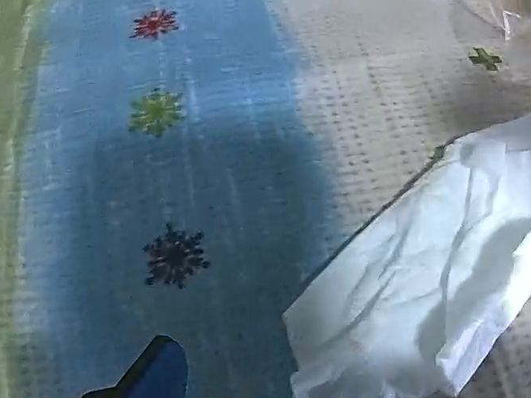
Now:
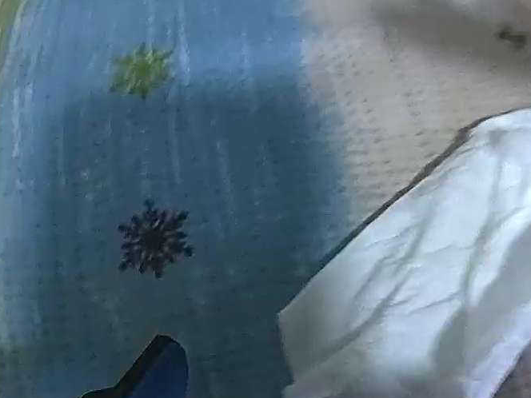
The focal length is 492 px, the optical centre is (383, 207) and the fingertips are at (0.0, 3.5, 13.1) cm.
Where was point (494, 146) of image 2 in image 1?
[466, 160]
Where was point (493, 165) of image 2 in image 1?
[465, 176]
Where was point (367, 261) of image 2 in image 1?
[358, 266]
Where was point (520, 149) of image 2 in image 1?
[489, 161]
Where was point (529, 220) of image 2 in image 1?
[500, 223]
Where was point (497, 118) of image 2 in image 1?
[469, 135]
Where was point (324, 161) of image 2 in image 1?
[319, 182]
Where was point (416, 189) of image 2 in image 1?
[399, 202]
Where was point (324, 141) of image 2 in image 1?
[318, 165]
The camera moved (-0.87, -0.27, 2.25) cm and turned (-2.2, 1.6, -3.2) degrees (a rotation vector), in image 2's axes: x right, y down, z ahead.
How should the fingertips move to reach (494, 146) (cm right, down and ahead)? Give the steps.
In image 1: (466, 160)
Lens distortion: small
Without the rotation = (466, 160) rotated by (2.2, -1.6, 3.2) degrees = (455, 145)
Disparity in x = 455 - 494 = -39 px
Pixels from centre = 455 - 383 = 72 px
Depth = (focal length · move right - pixels from centre · move ahead) / disparity = (492 · (-0.87) - 72 · 2.25) / (-39) = (-428.04 - 162) / (-39) = -590.04 / (-39) = 15.1 cm
Right of the camera = (x - centre x) · depth / focal length = (494 - 383) · 15.1 / 492 = 3.4 cm
Down from the camera = (y - centre y) · depth / focal length = (146 - 207) · 15.1 / 492 = -1.9 cm
From the fingertips = (right, down, depth) - fingertips = (3.4, -1.9, 15.1) - (0.0, 3.5, 13.1) = (3.4, -5.4, 2.0) cm
If I closed now, would that point be between the fingertips? no
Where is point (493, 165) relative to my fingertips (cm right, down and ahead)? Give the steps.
In image 1: (465, 176)
Lens distortion: small
Without the rotation = (465, 176) rotated by (2.2, -1.6, 3.2) degrees = (453, 161)
Disparity in x = 453 - 493 = -40 px
Pixels from centre = 453 - 383 = 70 px
Depth = (focal length · move right - pixels from centre · move ahead) / disparity = (492 · (-0.87) - 70 · 2.25) / (-40) = (-428.04 - 157.5) / (-40) = -585.54 / (-40) = 14.6 cm
Right of the camera = (x - centre x) · depth / focal length = (493 - 383) · 14.6 / 492 = 3.3 cm
Down from the camera = (y - centre y) · depth / focal length = (165 - 207) · 14.6 / 492 = -1.2 cm
From the fingertips = (right, down, depth) - fingertips = (3.3, -1.2, 14.6) - (0.0, 3.5, 13.1) = (3.3, -4.7, 1.5) cm
If I closed now, would that point be between the fingertips? no
